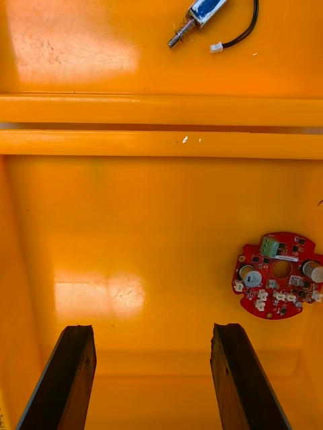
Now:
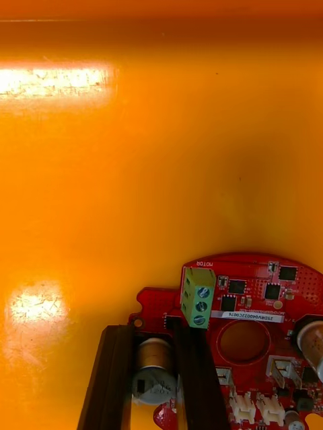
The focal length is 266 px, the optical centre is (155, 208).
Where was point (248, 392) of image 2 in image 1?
[281, 291]
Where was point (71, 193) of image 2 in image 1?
[220, 207]
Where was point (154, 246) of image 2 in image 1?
[247, 229]
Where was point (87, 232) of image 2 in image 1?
[223, 222]
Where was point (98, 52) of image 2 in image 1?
[240, 161]
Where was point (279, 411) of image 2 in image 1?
[293, 297]
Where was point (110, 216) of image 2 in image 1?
[233, 216]
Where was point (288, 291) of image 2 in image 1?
[301, 249]
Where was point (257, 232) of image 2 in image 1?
[287, 225]
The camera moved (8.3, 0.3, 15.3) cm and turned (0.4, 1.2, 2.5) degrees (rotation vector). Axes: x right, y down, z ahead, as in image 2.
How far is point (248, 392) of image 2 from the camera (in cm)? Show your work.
Match in image 1: (281, 291)
Lens distortion: too large to triangulate
Estimated depth ~ 10.4 cm
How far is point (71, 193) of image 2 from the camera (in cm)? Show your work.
Match in image 1: (220, 207)
Lens distortion: small
Without the rotation = (220, 207) rotated by (-0.4, -1.2, -2.5) degrees = (214, 206)
Shift in x = 214 - 71 = 143 px
Pixels from centre = 214 - 155 = 59 px
Depth = (focal length * move right - pixels from centre * move ahead) / shift = (266 * 8.3 - 59 * 15.3) / 143 = (2207.8 - 902.7) / 143 = 1305.1 / 143 = 9.1 cm
